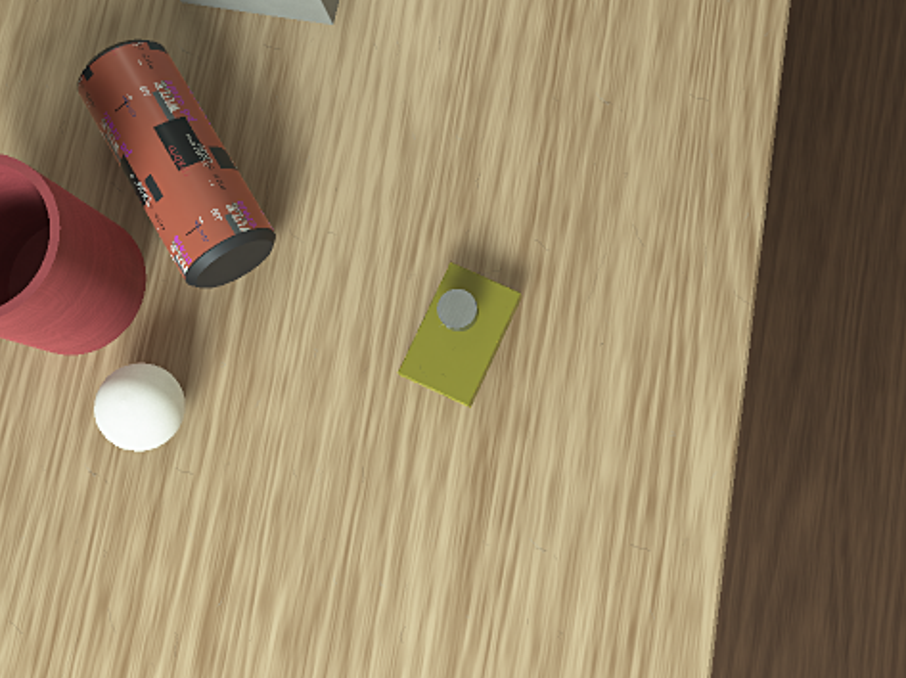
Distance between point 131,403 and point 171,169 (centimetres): 12.1 centimeters
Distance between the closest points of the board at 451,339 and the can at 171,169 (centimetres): 9.0 centimeters
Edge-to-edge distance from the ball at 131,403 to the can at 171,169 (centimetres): 4.6 centimeters
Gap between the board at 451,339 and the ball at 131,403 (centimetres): 11.3 centimeters
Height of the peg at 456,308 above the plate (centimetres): 1.1 centimeters
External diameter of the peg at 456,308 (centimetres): 2.1 centimeters
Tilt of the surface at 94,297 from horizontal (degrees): 89 deg
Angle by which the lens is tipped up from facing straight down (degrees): 11 deg
